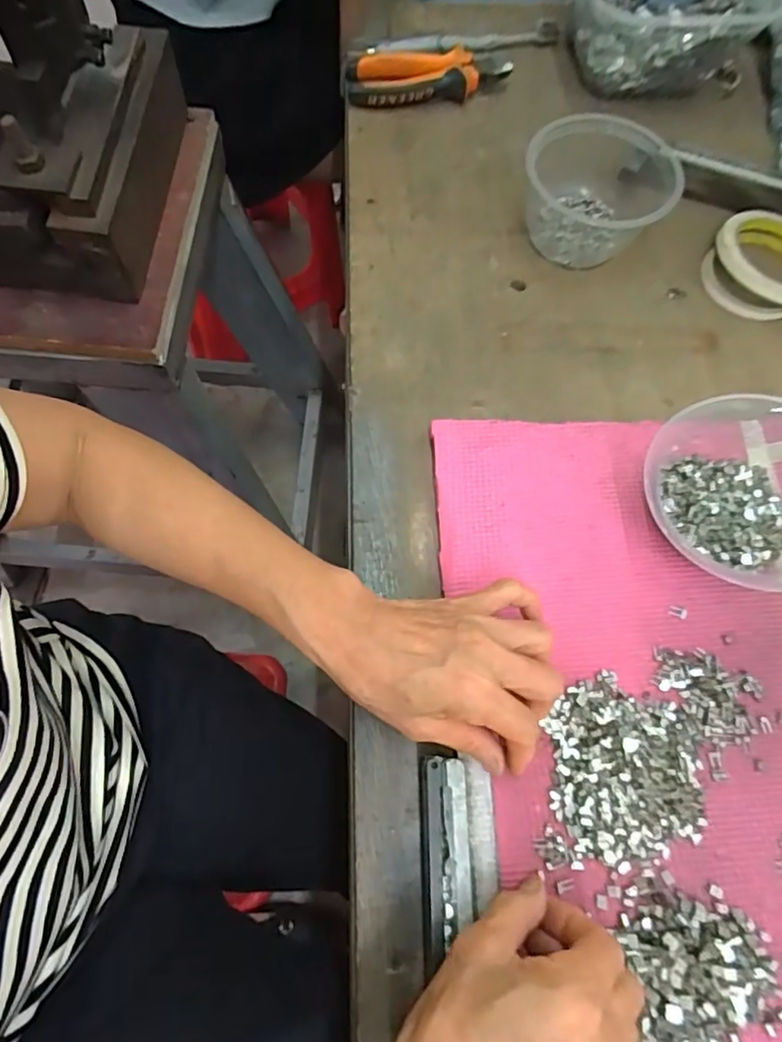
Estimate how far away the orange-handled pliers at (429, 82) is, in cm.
53.9
